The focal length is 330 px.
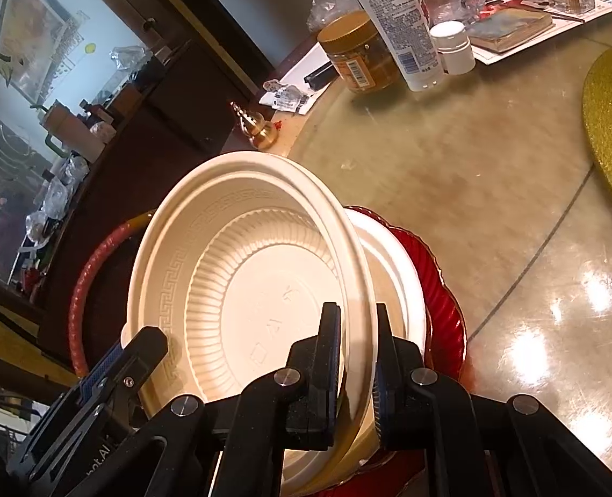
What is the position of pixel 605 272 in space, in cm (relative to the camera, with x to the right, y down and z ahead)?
(20.2, 2.0, 15.7)

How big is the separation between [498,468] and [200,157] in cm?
131.9

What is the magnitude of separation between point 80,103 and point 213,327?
1.196 meters

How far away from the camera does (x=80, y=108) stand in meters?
0.908

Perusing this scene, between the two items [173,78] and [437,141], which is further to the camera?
[173,78]

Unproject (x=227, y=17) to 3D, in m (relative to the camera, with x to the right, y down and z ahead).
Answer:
(-0.419, -1.093, 1.286)

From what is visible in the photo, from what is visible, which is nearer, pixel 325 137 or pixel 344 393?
pixel 344 393

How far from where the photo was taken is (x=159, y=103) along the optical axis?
1071mm

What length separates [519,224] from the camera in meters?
0.212

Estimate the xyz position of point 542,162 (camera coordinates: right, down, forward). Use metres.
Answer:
(0.195, -0.071, 0.218)

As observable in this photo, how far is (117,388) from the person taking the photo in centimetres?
12.4

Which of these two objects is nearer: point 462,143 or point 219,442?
point 219,442

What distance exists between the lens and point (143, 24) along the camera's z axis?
108.4cm

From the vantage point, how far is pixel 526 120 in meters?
0.242

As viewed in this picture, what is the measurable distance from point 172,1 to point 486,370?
163.3 centimetres

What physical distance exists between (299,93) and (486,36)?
0.277 m

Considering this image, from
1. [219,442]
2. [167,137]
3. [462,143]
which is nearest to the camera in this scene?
[219,442]

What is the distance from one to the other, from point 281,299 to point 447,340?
0.082 m

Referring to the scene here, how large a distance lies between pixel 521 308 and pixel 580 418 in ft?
0.296

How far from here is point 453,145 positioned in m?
0.279

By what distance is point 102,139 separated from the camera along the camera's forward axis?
36.67 inches

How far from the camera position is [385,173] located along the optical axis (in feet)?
1.021

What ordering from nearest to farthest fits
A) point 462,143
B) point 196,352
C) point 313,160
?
point 196,352 → point 462,143 → point 313,160
